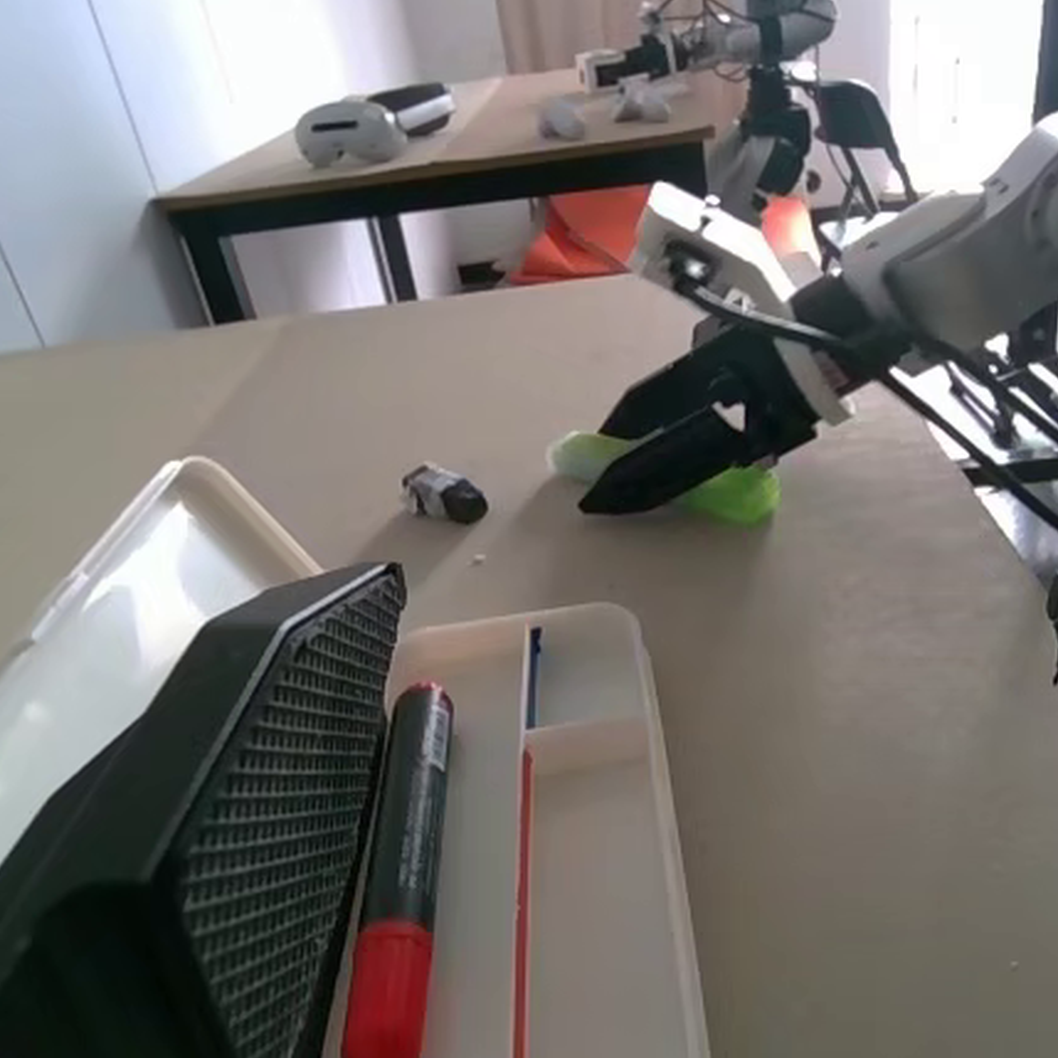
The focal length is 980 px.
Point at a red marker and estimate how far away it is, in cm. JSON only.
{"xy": [385, 1007], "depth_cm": 21.9}
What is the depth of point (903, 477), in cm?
45.3
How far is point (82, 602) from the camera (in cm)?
23.5
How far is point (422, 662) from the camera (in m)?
0.351
